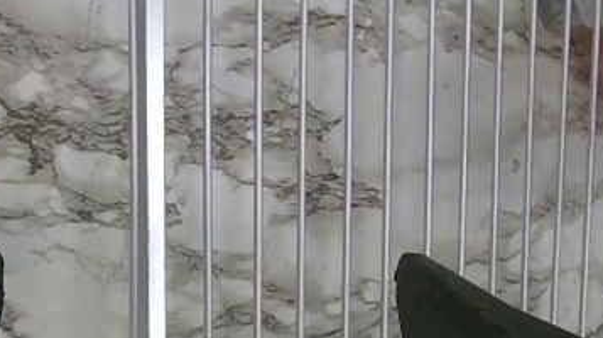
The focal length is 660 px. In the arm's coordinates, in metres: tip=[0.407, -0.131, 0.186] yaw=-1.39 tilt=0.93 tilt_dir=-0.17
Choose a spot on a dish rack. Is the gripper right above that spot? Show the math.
Dish rack: pixel (495, 146)
Spot straight below the gripper: (60, 219)
Gap right in the picture ≈ 0.257 m
Gap up in the picture ≈ 0.036 m
Picture right, in the arm's axes = (cos(yaw), sin(yaw)) = (cos(-1.39), sin(-1.39)) = (0.180, -0.984)
Picture up, in the arm's axes = (-sin(yaw), cos(yaw)) = (0.984, 0.180)
Move = gap right × picture right + gap up × picture up = 0.257 × (0.180, -0.984) + 0.036 × (0.984, 0.180) = (0.082, -0.246) m
Target = tip + move = (0.407, -0.131) + (0.082, -0.246) = (0.489, -0.377) m
Distance to move = √(0.082² + (-0.246)²) = 0.259 m
Lined up (within 0.02 m)? 0.259 ≥ 0.02, so no
